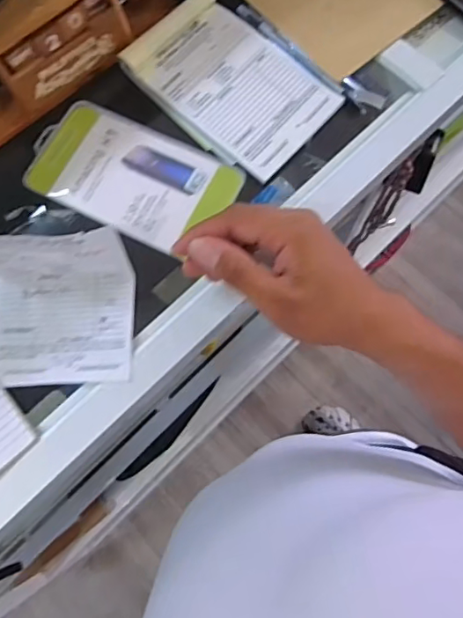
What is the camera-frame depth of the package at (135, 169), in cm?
44.9
